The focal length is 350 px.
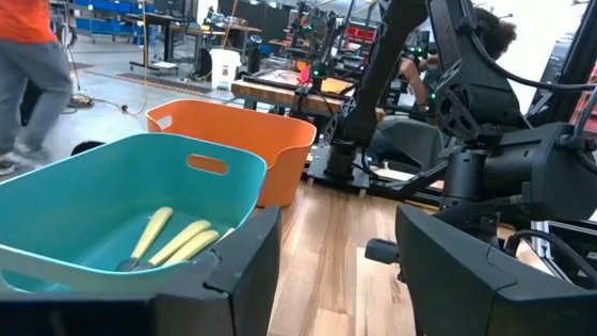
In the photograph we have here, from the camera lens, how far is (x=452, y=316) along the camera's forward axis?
0.073 meters

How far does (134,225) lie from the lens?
46.6 centimetres

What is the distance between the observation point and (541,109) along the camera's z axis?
0.604 m

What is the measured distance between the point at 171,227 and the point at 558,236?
72.1 centimetres

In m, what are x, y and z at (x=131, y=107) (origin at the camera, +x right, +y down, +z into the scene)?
(-1.797, -0.657, 3.756)

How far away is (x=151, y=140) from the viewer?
473mm

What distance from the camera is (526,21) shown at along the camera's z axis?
4083mm

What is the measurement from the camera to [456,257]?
0.070m

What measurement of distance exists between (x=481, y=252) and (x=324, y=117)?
1.693 m

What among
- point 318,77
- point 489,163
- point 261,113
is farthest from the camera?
point 318,77

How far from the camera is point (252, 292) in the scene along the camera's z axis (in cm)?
7.1

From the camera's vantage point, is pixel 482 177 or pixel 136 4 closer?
pixel 482 177

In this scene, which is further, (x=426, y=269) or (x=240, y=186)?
(x=240, y=186)

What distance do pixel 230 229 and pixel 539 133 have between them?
1.260ft

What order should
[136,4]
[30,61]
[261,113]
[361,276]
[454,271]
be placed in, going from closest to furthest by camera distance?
[454,271], [361,276], [261,113], [30,61], [136,4]

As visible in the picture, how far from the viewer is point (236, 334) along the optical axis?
0.202 ft

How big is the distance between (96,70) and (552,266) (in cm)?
568.4

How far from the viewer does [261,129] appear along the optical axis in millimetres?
694

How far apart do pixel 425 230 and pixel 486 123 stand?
30.3cm

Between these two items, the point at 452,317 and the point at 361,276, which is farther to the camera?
the point at 361,276

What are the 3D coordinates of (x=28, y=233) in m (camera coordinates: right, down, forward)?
(-0.249, 0.060, 0.325)

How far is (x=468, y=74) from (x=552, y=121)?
1.237ft

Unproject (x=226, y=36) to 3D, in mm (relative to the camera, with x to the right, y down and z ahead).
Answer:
(-1081, -1976, 5188)
